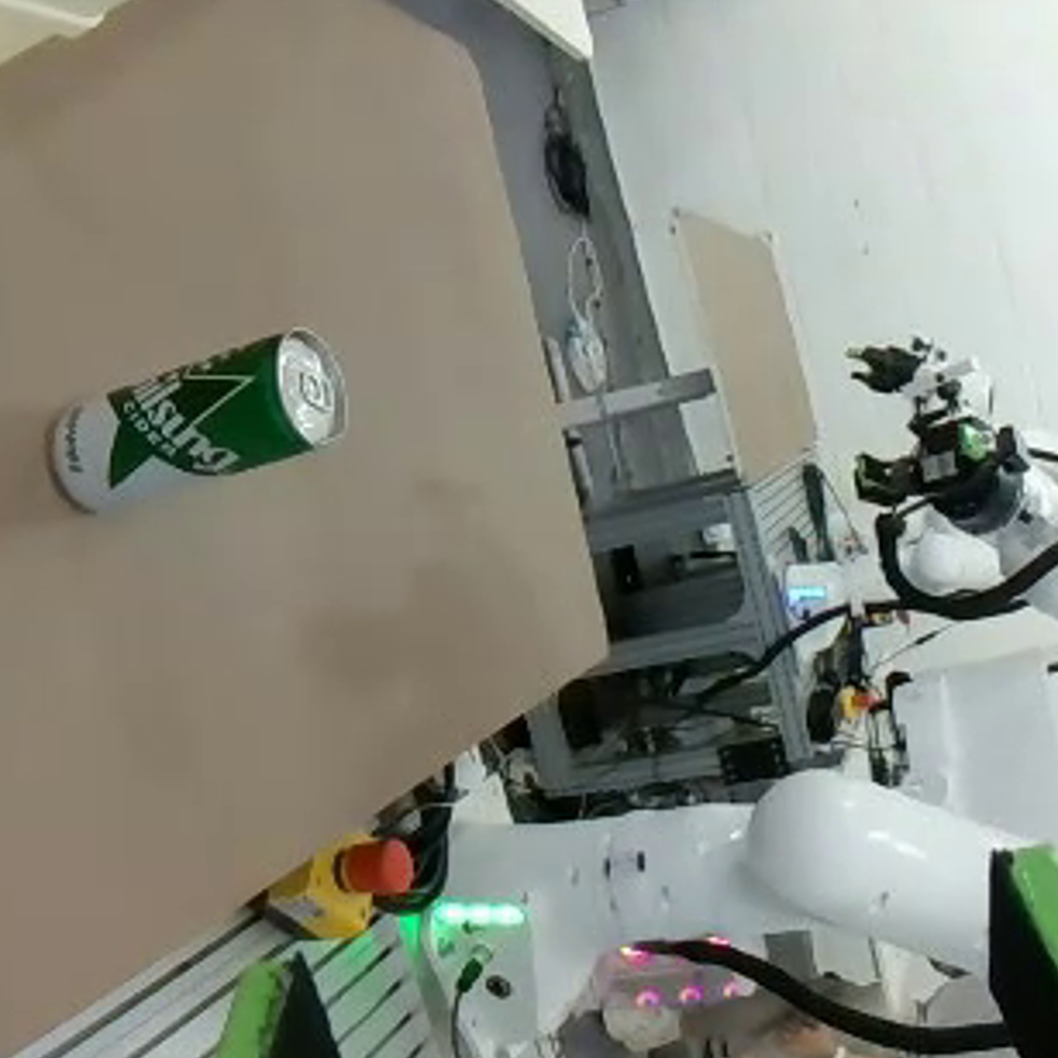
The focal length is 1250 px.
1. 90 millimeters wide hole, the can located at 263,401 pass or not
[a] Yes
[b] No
[a]
